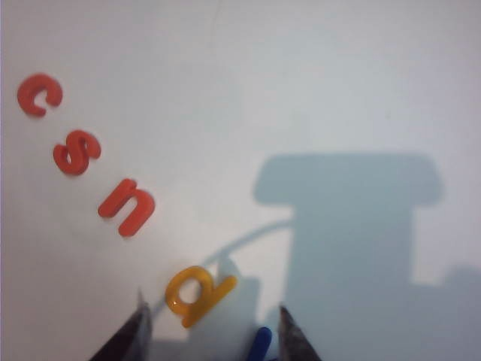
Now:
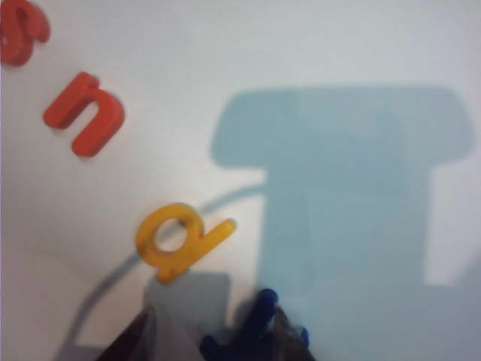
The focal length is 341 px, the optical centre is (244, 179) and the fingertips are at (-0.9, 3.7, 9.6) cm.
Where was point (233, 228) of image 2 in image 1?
[235, 283]
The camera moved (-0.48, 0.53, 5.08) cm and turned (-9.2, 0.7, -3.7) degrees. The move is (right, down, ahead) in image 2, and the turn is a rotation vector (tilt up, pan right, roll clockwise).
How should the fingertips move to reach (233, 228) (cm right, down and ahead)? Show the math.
Match in image 1: (235, 283)
Lens distortion: small
Without the rotation = (235, 283) rotated by (9.2, -0.7, 3.7) degrees = (226, 225)
Parallax in x = 226 − 233 = -7 px, too small to triangulate
Depth ≈ 11.5 cm
Right of the camera = (x − centre x) × depth / focal length = (233 − 244) × 11.5 / 341 = -0.4 cm
Down from the camera = (y − centre y) × depth / focal length = (228 − 179) × 11.5 / 341 = 1.7 cm
From the fingertips = (right, down, depth) − fingertips = (-0.4, 1.7, 11.5) − (-0.9, 3.7, 9.6) = (0.5, -2.0, 1.9) cm
Is that point where the fingertips would close? no
